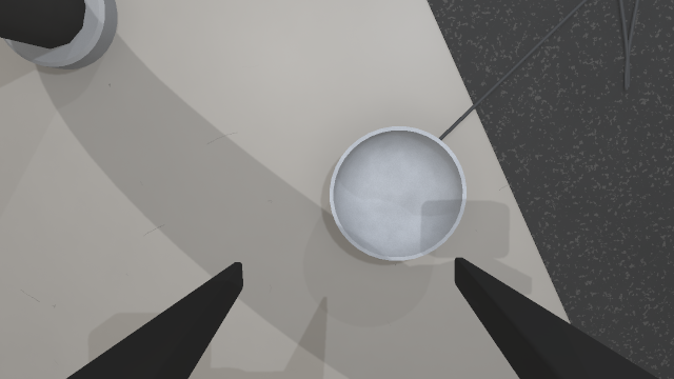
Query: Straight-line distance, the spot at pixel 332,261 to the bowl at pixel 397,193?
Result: They're about 3.3 inches apart.
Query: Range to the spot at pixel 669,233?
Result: 14.5 inches, roughly.
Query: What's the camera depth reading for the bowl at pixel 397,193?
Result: It's 14.4 inches away.
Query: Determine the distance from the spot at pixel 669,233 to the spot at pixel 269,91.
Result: I'd say 14.3 inches.
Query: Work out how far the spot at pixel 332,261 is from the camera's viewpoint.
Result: Maybe 15.0 inches.
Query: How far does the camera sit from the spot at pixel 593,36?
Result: Roughly 13.5 inches.
